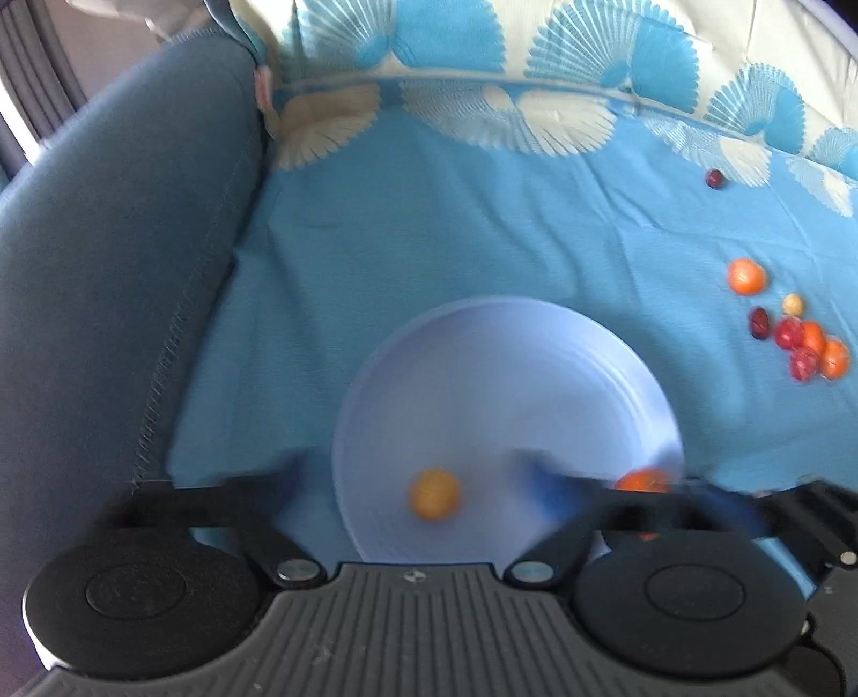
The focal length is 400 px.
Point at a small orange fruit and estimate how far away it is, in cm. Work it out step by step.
Pixel: (434, 494)
Edges: (408, 494), (460, 494)
Span in the image = 460 - 408 = 52 px
Actual span ~ 2.8 cm
Distance from the camera = focal length * actual span / span in the image = 400 * 2.8 / 52 = 21.5 cm
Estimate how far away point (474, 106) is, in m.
0.407
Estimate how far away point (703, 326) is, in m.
0.263
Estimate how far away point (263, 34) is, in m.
0.327
